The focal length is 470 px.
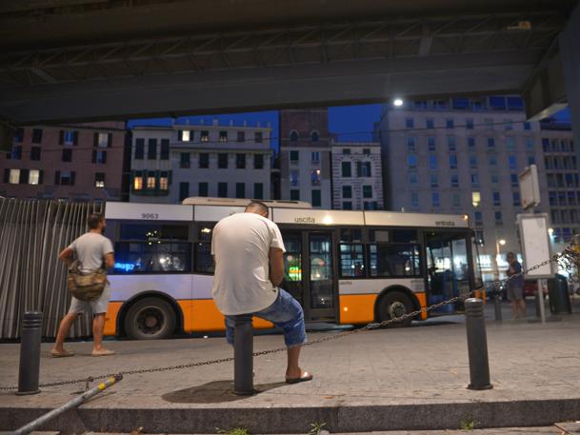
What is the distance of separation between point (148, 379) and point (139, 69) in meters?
12.8

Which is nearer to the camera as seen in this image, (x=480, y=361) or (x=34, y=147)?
(x=480, y=361)

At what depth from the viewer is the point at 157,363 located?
606cm

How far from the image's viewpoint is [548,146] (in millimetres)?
70647

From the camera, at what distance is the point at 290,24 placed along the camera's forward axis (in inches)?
528

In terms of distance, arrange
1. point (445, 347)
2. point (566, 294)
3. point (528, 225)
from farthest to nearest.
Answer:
point (566, 294) > point (528, 225) > point (445, 347)

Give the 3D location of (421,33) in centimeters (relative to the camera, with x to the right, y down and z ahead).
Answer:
(375, -525, 1334)

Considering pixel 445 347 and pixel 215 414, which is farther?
pixel 445 347

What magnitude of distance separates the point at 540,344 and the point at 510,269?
300 inches

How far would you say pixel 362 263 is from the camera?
38.3 feet

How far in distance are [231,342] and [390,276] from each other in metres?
8.26

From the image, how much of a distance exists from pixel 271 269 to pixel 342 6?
10679 mm

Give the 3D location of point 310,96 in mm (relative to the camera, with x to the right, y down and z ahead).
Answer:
(697, -4211, 16265)

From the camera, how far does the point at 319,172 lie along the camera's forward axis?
5984 centimetres

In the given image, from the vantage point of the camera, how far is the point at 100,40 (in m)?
13.9

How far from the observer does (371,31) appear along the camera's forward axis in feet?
44.3

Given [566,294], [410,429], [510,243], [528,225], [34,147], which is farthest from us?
[510,243]

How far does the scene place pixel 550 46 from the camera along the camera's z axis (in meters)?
14.0

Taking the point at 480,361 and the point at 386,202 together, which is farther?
the point at 386,202

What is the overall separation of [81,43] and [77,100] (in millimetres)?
3579

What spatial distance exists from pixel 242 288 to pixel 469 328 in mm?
1927

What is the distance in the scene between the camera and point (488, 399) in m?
3.41

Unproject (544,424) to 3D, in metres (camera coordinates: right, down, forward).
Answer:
(1.82, 1.48, 3.34)
